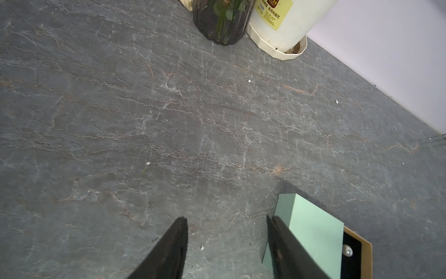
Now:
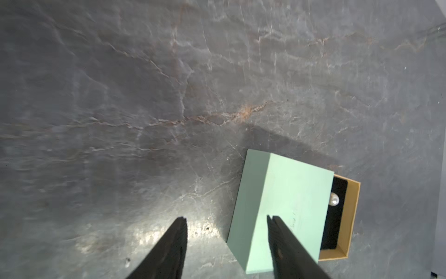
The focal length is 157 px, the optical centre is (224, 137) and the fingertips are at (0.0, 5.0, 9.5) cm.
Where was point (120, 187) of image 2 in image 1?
[208, 195]
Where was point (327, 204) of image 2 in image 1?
[341, 252]
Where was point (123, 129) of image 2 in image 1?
[216, 164]
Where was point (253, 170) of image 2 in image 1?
[283, 206]
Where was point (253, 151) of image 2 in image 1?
[283, 194]
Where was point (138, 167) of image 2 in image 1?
[218, 187]
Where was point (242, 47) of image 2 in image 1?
[277, 133]
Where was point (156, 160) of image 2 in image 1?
[227, 185]
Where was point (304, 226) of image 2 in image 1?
[322, 259]
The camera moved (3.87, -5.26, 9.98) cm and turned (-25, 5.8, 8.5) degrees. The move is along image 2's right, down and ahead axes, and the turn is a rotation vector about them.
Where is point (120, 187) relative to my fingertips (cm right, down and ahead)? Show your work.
In image 1: (208, 195)
Lens distortion: small
Corrected for the turn = (208, 195) rotated by (25, -5.8, -8.5) degrees = (196, 127)
Parallax in x = 196 − 120 = 76 px
Pixels from centre = 196 − 224 = -28 px
Depth = (focal length × move right − pixels from centre × move ahead) / parallax = (157 × 3.87 − (-28) × 9.98) / 76 = (607.59 − (-279.44)) / 76 = 887.03 / 76 = 11.7 cm
Right of the camera ≈ -7.8 cm
Down from the camera ≈ 3.5 cm
Offset = (right, down, depth) − fingertips = (-7.8, 3.5, 11.7) − (0.0, 5.0, 9.5) = (-7.8, -1.5, 2.2) cm
Between the fingers? no
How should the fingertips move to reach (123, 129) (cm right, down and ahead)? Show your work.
In image 1: (216, 164)
Lens distortion: small
Corrected for the turn = (216, 164) rotated by (25, -5.8, -8.5) degrees = (198, 97)
Parallax in x = 198 − 123 = 75 px
Pixels from centre = 198 − 224 = -26 px
Depth = (focal length × move right − pixels from centre × move ahead) / parallax = (157 × 3.87 − (-26) × 9.98) / 75 = (607.59 − (-259.48)) / 75 = 867.07 / 75 = 11.6 cm
Right of the camera = (x − centre x) × depth / focal length = (123 − 224) × 11.6 / 157 = -7.5 cm
Down from the camera = (y − centre y) × depth / focal length = (129 − 137) × 11.6 / 157 = -0.6 cm
Offset = (right, down, depth) − fingertips = (-7.5, -0.6, 11.6) − (0.0, 5.0, 9.5) = (-7.5, -5.6, 2.1) cm
Between the fingers? no
